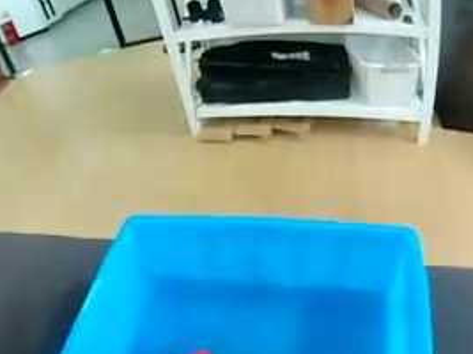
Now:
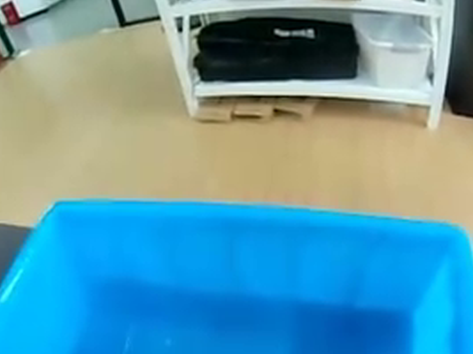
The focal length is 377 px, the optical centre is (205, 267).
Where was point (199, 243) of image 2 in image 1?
[240, 246]
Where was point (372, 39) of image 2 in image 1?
[364, 61]
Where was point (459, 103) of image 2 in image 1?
[448, 117]
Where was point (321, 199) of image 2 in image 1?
[318, 213]
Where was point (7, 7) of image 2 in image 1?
[8, 27]
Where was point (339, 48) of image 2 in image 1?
[333, 70]
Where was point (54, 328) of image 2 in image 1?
[128, 312]
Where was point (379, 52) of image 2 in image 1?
[371, 72]
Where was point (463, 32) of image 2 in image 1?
[449, 50]
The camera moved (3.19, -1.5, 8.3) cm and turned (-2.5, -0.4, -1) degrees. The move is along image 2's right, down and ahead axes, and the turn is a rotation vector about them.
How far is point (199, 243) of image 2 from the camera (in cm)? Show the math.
Match in image 1: (240, 246)
Lens distortion: small
Corrected for the turn = (240, 246) rotated by (2.5, 0.4, 1) degrees = (243, 230)
Disparity in x = 243 − 199 = 44 px
Pixels from centre = 243 − 205 = 38 px
Depth = (focal length × move right − pixels from centre × move ahead) ÷ disparity = (377 × 3.19 − 38 × 8.3) ÷ 44 = (1202.63 − 315.4) ÷ 44 = 887.23 ÷ 44 = 20.2 cm
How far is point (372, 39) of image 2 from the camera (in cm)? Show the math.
Match in image 1: (364, 61)
Lens distortion: too large to triangulate
Depth ≈ 117.5 cm
